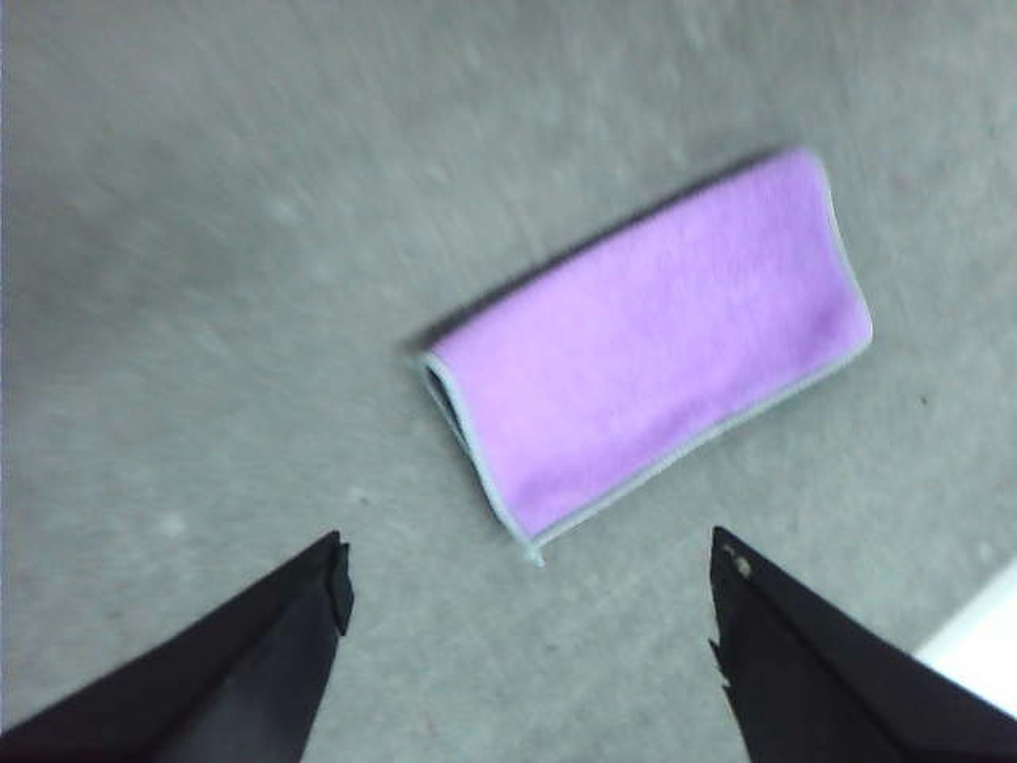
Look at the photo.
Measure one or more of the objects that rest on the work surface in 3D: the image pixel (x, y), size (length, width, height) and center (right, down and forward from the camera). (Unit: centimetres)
- purple cloth: [715, 307]; [25.7, 12.3, 2.5]; [8.9, -2.5, 38.2] cm

